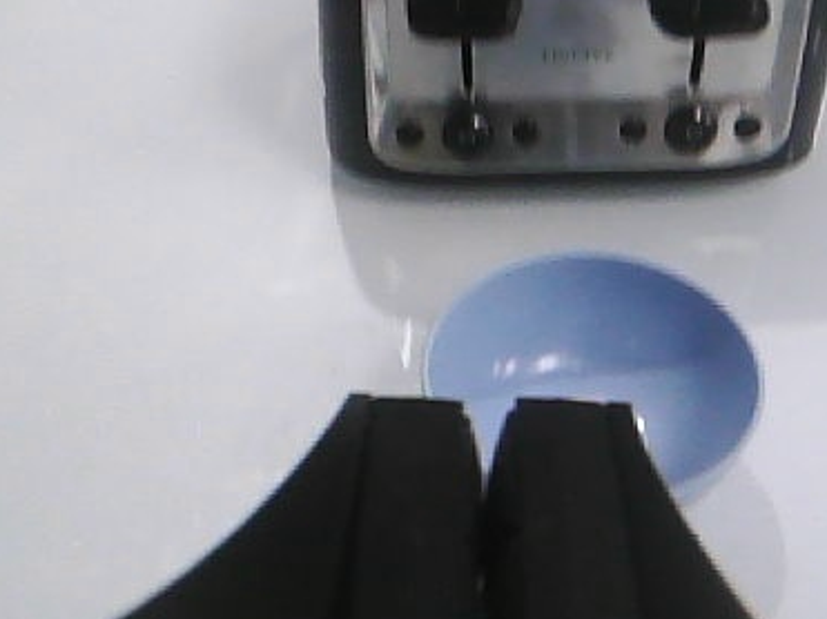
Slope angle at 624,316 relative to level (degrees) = 64
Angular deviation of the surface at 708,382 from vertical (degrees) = 31
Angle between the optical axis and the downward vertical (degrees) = 44
